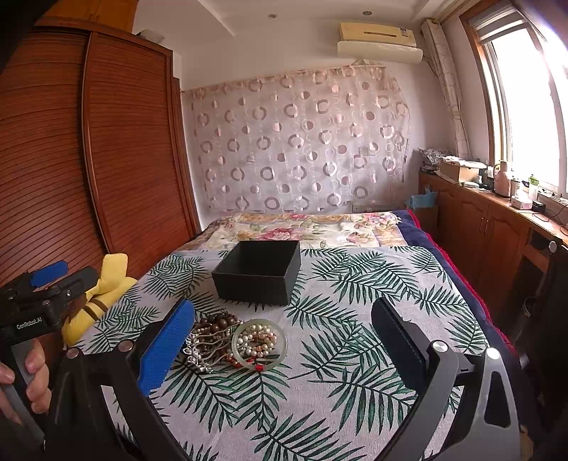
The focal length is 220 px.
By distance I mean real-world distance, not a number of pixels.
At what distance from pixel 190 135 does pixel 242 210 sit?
1.071m

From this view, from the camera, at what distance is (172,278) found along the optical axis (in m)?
0.451

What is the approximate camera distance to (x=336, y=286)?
1.215ft

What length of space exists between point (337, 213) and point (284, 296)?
6.675 feet

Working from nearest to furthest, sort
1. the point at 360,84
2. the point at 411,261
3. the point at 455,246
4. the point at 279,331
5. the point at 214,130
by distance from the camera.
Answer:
1. the point at 279,331
2. the point at 411,261
3. the point at 455,246
4. the point at 360,84
5. the point at 214,130

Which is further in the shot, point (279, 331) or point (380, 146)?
point (380, 146)

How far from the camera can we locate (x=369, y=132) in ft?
6.035

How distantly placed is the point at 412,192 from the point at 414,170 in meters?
0.233

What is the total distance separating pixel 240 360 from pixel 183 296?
223mm

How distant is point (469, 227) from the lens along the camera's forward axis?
1.132m

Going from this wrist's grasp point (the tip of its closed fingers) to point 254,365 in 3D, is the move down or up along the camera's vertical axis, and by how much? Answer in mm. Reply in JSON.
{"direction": "down", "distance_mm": 115}

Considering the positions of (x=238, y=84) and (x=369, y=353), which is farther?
(x=238, y=84)

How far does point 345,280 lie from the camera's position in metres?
0.381

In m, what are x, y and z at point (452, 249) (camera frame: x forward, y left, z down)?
(1.364, -1.361, 0.082)

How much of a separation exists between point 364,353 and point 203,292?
0.307m

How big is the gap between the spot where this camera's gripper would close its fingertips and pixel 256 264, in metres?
0.331

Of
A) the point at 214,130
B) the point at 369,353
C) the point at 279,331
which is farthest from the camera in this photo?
the point at 214,130

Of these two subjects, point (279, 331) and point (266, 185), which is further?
point (266, 185)

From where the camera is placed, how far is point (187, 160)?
7.265 ft

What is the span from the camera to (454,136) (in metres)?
1.420

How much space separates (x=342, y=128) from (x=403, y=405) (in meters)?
2.186

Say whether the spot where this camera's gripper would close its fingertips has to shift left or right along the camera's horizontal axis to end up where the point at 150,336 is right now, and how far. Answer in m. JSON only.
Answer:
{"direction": "left", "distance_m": 0.056}

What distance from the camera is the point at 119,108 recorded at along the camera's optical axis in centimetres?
72.5

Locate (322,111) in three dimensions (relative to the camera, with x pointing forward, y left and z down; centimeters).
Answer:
(184.5, -38.8, -124.9)

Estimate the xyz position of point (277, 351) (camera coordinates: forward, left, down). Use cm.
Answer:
(25.8, 0.7, 14.6)

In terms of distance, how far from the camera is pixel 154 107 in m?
0.989

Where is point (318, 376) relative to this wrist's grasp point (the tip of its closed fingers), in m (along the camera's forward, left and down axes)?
(0.086, -0.040, 0.123)
